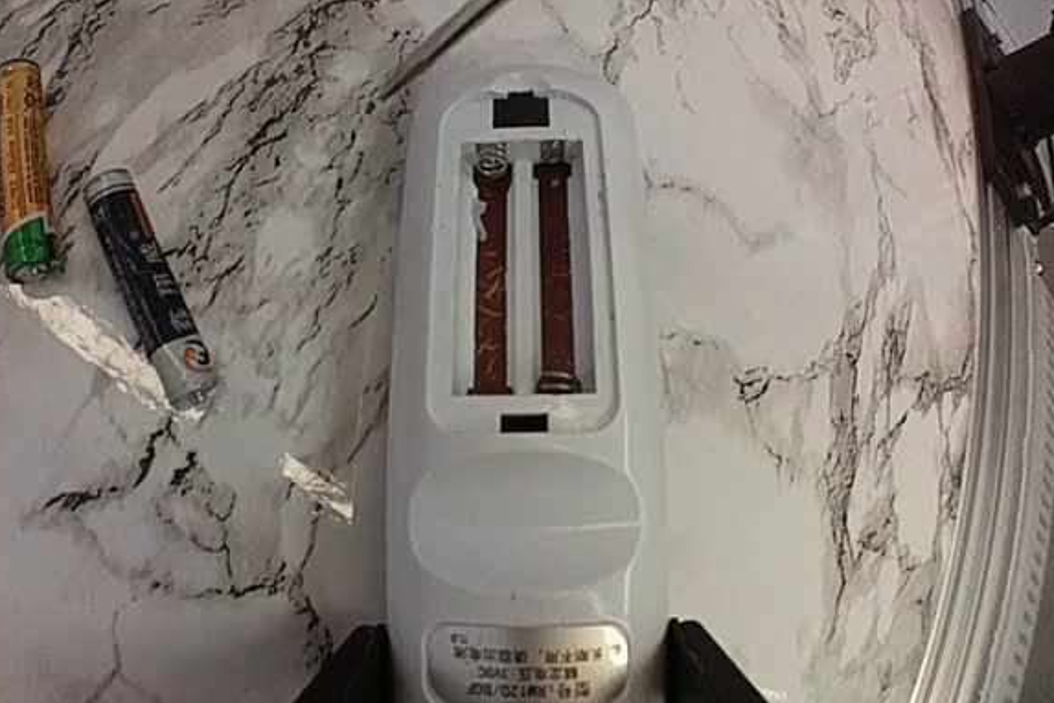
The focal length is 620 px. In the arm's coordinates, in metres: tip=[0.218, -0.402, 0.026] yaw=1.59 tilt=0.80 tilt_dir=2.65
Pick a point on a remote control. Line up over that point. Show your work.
Remote control: at (519, 486)
Where the gripper would land: (527, 656)
Error right in the picture ≈ -0.007 m
Error up in the picture ≈ 0.029 m
Picture right, in the arm's axes = (cos(yaw), sin(yaw)) = (cos(1.59), sin(1.59)) = (-0.019, 1.000)
Picture up, in the arm's axes = (-sin(yaw), cos(yaw)) = (-1.000, -0.019)
Move = error right × picture right + error up × picture up = -0.007 × (-0.019, 1.000) + 0.029 × (-1.000, -0.019) = (-0.029, -0.008) m
New position = tip + move = (0.218, -0.402) + (-0.029, -0.008) = (0.189, -0.410) m
Distance to move = √((-0.029)² + (-0.008)²) = 0.030 m
Lined up before the move (within 0.02 m)? 0.030 ≥ 0.02, so no
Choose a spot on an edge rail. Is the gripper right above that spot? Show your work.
Edge rail: at (1007, 486)
Where the gripper would land: (527, 656)
Error right in the picture ≈ 0.256 m
Error up in the picture ≈ 0.012 m
Picture right, in the arm's axes = (cos(yaw), sin(yaw)) = (cos(1.59), sin(1.59)) = (-0.019, 1.000)
Picture up, in the arm's axes = (-sin(yaw), cos(yaw)) = (-1.000, -0.019)
Move = error right × picture right + error up × picture up = 0.256 × (-0.019, 1.000) + 0.012 × (-1.000, -0.019) = (-0.017, 0.256) m
New position = tip + move = (0.218, -0.402) + (-0.017, 0.256) = (0.201, -0.146) m
Distance to move = √((-0.017)² + 0.256²) = 0.257 m
Lined up (within 0.02 m)? 0.257 ≥ 0.02, so no
